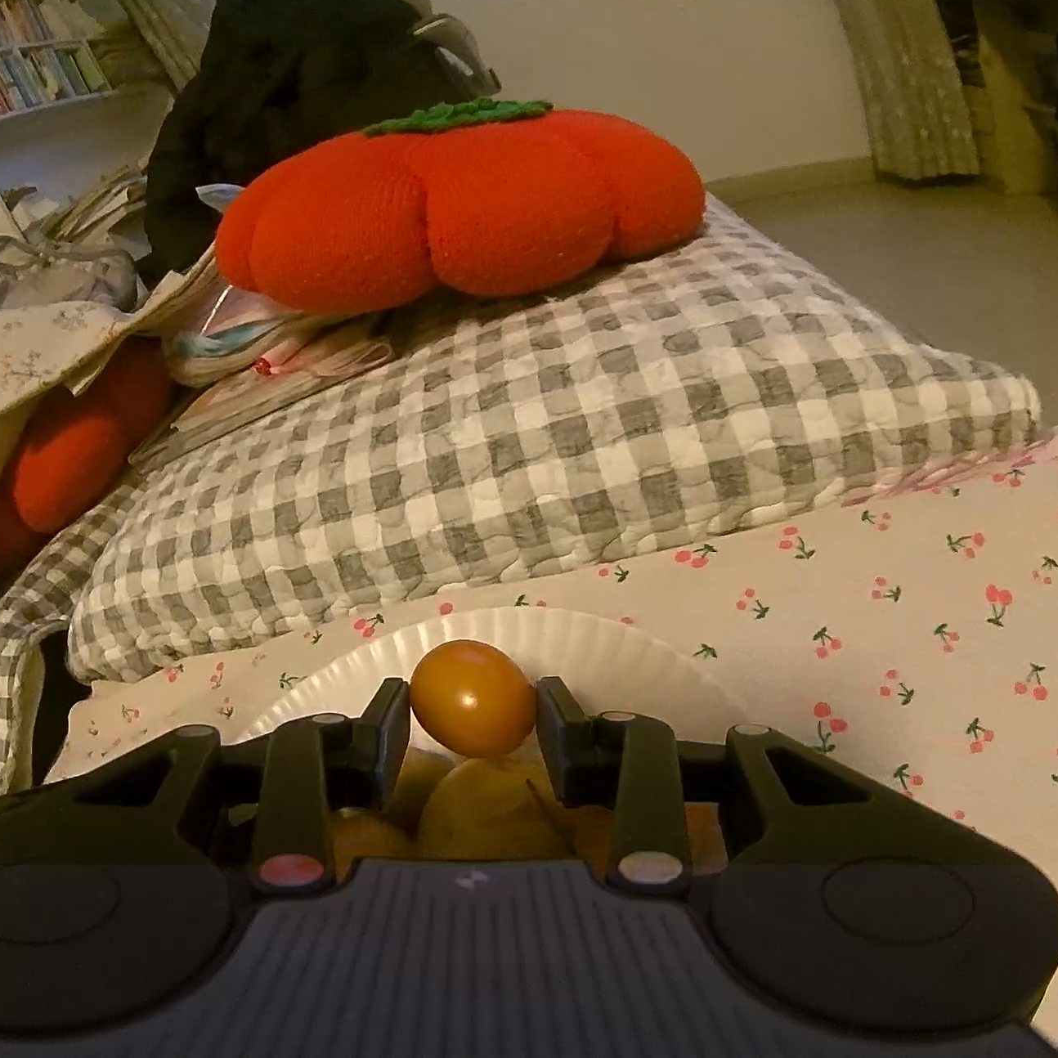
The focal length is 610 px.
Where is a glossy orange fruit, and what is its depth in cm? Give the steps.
Pixel: (472, 696)
Opposite edges: (427, 654), (519, 746)
Span in pixels = √((519 - 427)² + (746 - 654)²) = 130 px
Physical span ≈ 3.1 cm
Depth = focal length × physical span / span in pixels = 610 × 3.1 / 130 = 14.5 cm
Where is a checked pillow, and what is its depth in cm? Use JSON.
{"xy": [556, 452], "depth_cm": 25.8}
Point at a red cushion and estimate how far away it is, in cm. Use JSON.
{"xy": [459, 208], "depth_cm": 29.7}
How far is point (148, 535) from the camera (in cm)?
34.7
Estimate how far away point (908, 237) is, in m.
1.114
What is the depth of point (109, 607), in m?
0.339
